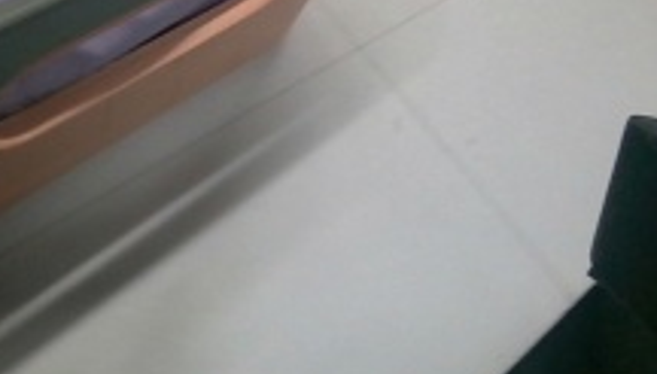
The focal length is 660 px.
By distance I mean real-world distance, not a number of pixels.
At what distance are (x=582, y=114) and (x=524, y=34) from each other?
0.119 ft

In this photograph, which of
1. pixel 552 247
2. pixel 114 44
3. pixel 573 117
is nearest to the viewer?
pixel 114 44

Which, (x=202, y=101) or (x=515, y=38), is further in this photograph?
(x=515, y=38)

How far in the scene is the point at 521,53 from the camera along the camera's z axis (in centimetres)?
25.5

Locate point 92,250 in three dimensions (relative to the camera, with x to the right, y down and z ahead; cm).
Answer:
(-6.3, 1.7, 16.9)

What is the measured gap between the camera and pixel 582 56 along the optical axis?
0.266 metres

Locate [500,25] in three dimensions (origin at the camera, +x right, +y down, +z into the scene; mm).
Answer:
(62, -60, 258)

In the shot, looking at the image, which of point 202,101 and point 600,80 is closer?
point 202,101

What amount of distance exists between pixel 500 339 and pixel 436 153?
6.1 centimetres

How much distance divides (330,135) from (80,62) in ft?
0.326

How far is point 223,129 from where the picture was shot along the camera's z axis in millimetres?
199

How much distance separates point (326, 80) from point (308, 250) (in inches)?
2.37

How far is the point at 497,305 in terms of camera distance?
20.7cm

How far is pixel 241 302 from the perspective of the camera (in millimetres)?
179

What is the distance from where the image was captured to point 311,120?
0.692 ft

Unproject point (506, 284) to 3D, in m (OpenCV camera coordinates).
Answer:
(0.053, 0.030, 0.211)

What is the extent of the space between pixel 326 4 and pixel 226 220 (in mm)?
91

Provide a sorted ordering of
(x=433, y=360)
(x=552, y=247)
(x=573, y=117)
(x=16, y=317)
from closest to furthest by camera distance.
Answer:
(x=16, y=317), (x=433, y=360), (x=552, y=247), (x=573, y=117)

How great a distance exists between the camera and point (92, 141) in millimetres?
163

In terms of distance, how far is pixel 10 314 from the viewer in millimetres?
155

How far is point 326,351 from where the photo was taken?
181 millimetres

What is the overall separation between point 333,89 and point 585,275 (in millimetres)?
100

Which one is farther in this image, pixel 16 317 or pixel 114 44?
pixel 16 317
